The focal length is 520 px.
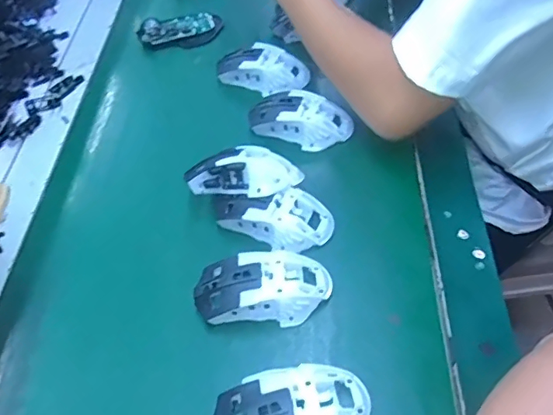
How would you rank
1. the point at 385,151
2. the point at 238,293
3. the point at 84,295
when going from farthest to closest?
the point at 385,151 → the point at 84,295 → the point at 238,293

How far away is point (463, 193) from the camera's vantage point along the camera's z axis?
505 millimetres

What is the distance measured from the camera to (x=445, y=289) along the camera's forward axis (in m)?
0.449

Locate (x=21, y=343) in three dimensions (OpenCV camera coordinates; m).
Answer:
(-0.230, 0.122, 0.470)

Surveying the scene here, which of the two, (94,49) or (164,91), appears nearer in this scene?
(164,91)

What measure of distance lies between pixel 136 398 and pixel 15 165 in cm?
31.7

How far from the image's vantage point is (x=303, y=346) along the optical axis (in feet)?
1.424

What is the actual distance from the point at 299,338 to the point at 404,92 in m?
0.245

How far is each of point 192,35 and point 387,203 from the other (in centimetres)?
37.4

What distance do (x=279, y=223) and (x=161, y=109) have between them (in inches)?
9.95

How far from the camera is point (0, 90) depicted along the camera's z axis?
0.657 metres

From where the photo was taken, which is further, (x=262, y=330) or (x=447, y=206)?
(x=447, y=206)

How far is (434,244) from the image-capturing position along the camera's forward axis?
48.1cm

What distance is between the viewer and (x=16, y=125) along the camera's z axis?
0.632 metres

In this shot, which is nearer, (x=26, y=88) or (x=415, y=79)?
(x=415, y=79)

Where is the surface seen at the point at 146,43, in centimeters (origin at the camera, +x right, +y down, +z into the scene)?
(-17.9, -22.6, 71.6)

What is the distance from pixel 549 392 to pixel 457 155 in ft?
0.938

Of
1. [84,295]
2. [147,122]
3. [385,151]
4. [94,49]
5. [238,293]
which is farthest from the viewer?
[94,49]

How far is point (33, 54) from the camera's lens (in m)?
0.710

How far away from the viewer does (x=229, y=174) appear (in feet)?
1.633

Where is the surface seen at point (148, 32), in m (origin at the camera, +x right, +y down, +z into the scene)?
(-0.174, -0.239, 0.710)

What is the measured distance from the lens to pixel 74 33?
0.749 m

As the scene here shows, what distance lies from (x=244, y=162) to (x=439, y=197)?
0.196m
